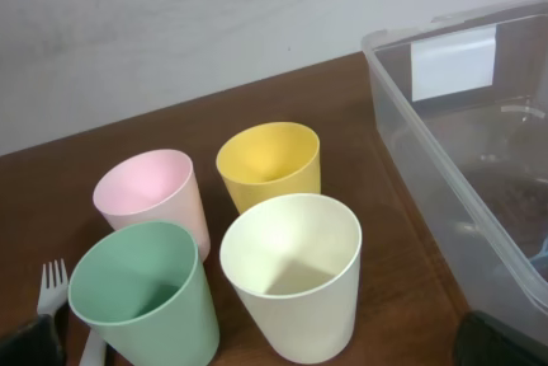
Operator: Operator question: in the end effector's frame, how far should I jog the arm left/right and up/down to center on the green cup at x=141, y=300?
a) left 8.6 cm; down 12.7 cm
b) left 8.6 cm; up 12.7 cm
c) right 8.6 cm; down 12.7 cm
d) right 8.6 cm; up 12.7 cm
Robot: a
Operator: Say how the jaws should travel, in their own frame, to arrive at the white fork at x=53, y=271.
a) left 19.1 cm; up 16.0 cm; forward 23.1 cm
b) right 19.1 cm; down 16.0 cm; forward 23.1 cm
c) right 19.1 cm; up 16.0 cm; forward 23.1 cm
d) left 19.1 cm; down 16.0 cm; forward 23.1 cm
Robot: d
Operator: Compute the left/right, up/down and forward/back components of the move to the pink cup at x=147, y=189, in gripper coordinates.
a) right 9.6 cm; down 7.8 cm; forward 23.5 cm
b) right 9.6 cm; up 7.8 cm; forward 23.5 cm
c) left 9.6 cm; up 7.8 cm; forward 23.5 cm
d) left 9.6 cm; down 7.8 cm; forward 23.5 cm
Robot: d
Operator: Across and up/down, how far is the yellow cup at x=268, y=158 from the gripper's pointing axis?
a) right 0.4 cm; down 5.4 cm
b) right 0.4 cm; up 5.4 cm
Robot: a
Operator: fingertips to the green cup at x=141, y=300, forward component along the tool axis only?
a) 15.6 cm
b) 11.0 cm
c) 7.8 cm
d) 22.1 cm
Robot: a
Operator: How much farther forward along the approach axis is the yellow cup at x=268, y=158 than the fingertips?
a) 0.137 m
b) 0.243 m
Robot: b
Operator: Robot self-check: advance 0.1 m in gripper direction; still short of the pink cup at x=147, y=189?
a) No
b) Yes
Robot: b
